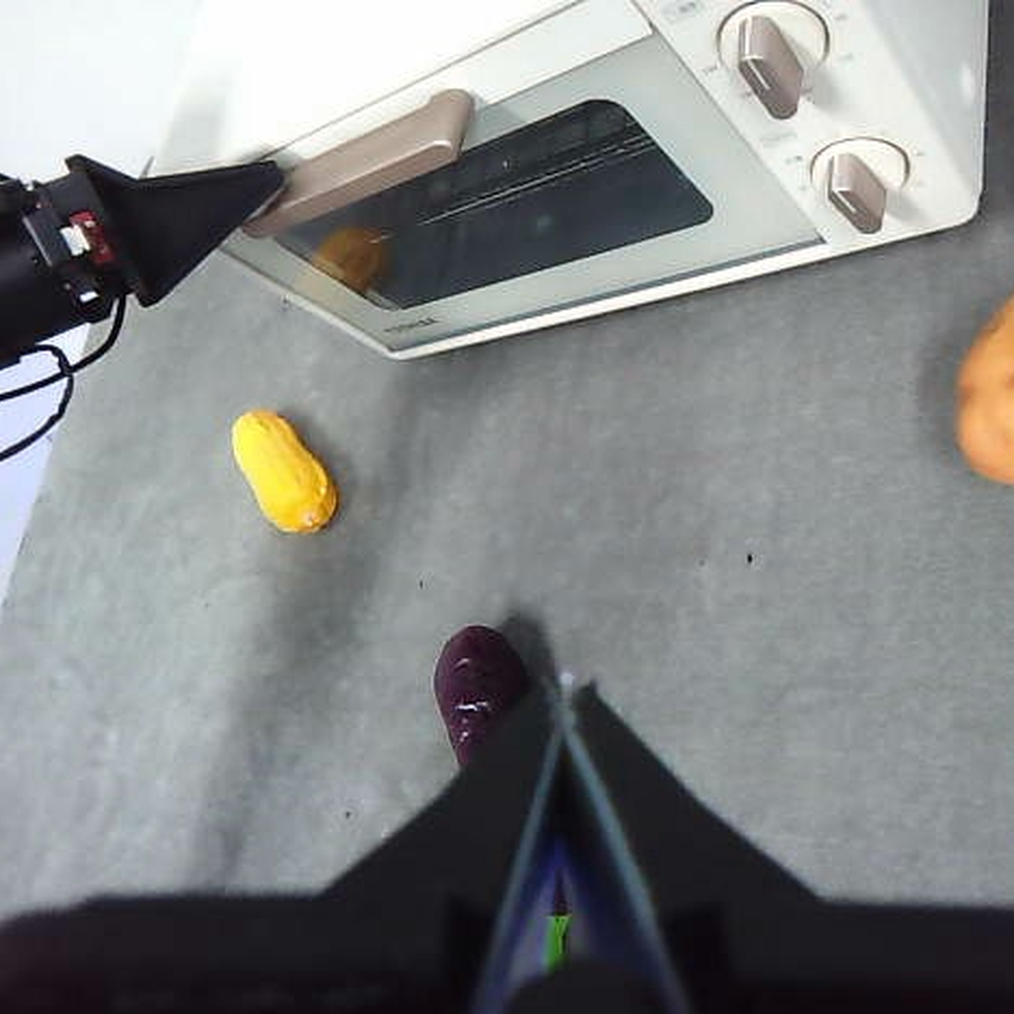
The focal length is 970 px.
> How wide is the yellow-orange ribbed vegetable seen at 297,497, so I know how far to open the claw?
About 0.042m, judging by the image.
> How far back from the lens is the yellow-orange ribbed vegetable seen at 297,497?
The camera is 0.623m from the yellow-orange ribbed vegetable seen at 297,497.
